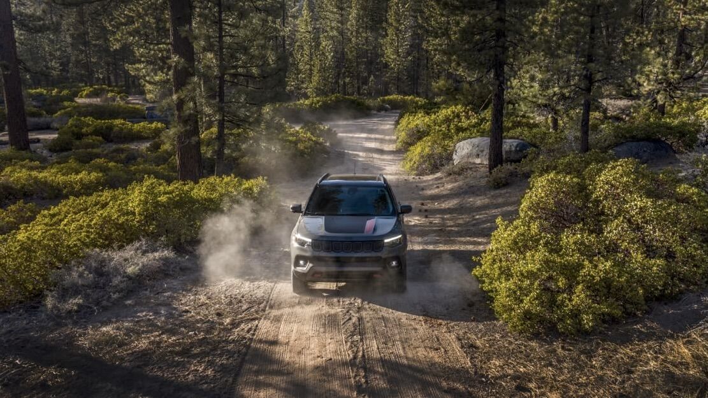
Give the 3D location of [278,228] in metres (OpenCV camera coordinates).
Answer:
(-2.00, 0.77, 12.01)

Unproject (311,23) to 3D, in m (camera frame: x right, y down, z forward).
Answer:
(-6.05, -24.85, 64.50)

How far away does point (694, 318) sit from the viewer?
5.44 m

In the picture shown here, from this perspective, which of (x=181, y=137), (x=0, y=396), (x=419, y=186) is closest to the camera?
(x=0, y=396)

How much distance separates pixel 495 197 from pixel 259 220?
7091 millimetres

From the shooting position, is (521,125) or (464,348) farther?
(521,125)

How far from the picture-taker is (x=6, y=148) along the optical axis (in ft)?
70.1

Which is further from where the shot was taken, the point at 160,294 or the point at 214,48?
the point at 214,48

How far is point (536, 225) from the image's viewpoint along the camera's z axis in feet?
23.5

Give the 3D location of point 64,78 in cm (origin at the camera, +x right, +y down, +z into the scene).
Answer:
(-4623, -1935, 7269)

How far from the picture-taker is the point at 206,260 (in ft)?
30.0

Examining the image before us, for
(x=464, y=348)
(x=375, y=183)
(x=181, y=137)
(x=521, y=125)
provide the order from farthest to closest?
1. (x=521, y=125)
2. (x=181, y=137)
3. (x=375, y=183)
4. (x=464, y=348)

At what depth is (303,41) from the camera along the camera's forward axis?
65688 millimetres

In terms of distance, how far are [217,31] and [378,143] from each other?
16267 millimetres

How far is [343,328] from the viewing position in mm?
6238

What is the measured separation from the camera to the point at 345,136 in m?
33.0

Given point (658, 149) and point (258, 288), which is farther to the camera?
point (658, 149)

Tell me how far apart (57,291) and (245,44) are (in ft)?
32.9

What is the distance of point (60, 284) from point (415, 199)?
37.0 ft

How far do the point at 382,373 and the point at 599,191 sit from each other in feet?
17.8

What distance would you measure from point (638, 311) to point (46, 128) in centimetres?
3494

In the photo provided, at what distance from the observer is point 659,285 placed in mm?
5848

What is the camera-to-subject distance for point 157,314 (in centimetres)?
667
